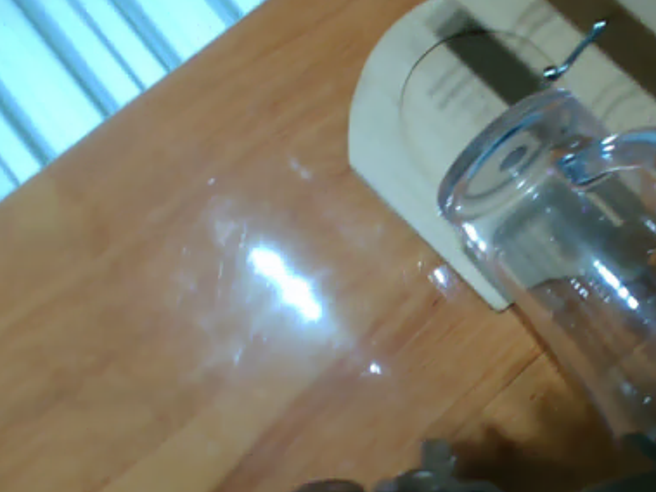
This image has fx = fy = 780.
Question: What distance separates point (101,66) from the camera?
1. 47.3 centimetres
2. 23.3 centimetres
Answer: 1

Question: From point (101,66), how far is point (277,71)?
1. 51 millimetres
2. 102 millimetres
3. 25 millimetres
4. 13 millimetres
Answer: 2

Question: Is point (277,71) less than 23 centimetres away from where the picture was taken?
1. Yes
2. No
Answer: 2

